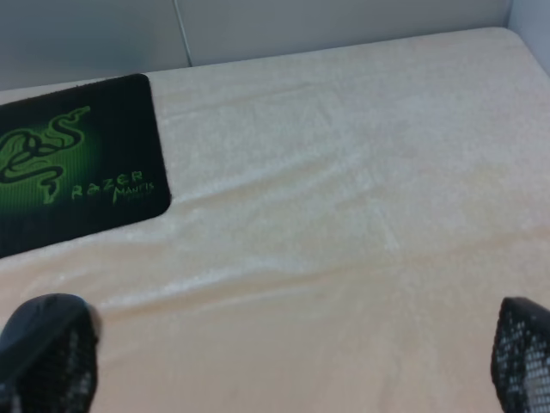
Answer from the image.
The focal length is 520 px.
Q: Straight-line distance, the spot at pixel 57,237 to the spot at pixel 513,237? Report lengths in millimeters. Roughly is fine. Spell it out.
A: four hundred six millimetres
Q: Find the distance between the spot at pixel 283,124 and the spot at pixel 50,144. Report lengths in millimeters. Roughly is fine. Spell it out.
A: two hundred fifty-nine millimetres
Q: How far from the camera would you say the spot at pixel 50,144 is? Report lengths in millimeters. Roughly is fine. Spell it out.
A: five hundred eighty-five millimetres
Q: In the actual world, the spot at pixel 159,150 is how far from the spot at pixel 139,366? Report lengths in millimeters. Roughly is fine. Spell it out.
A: two hundred forty-four millimetres
